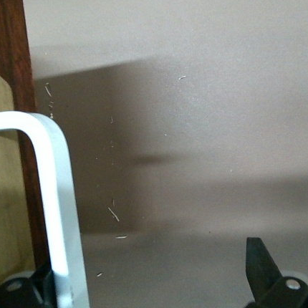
Horizontal and vertical move so the jaws point at the white bar handle at pixel x=59, y=201? (Unit: cm) No need to be exact. Just the number. Use signs: + is right and down. -4, -4
Estimate the camera's range to the white bar handle at pixel x=59, y=201. (Unit: cm) No need to be exact. Just the number. 11
